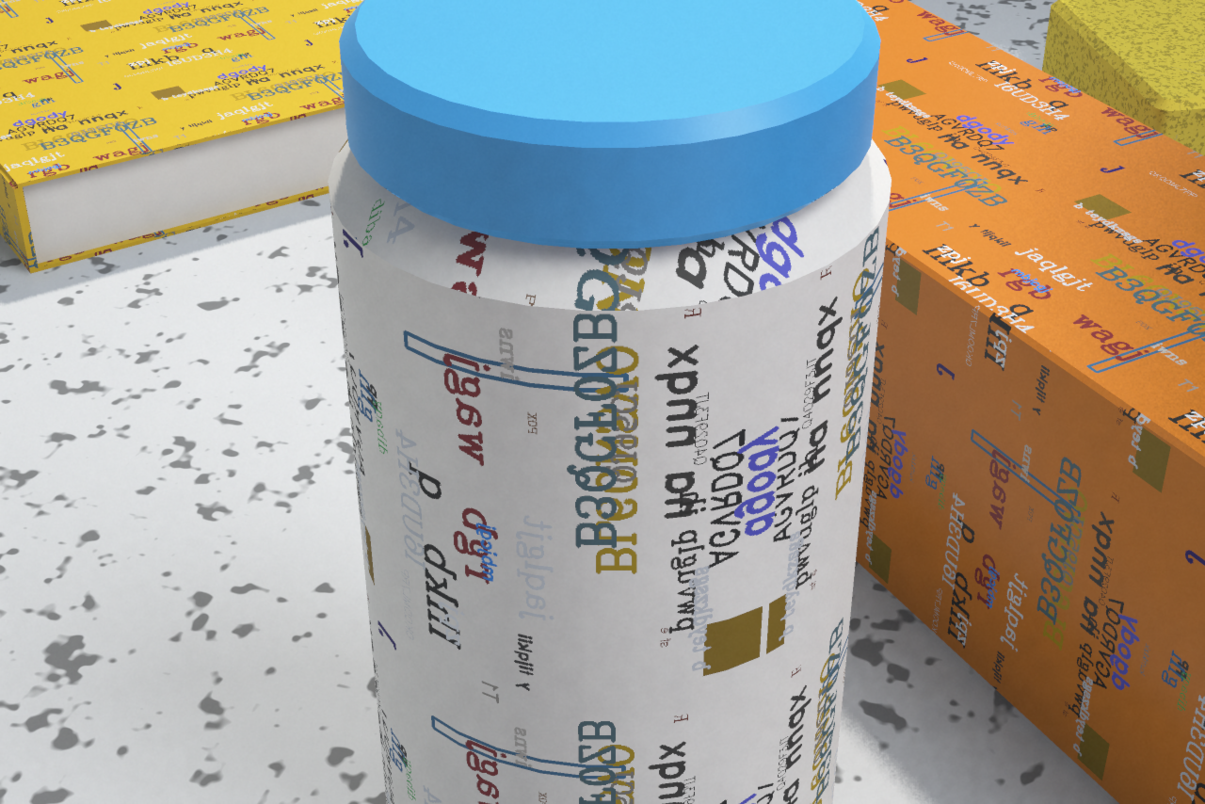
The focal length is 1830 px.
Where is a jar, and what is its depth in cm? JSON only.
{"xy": [609, 389], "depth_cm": 20.3}
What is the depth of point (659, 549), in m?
0.22
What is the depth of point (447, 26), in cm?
21.3
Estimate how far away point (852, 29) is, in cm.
21.2
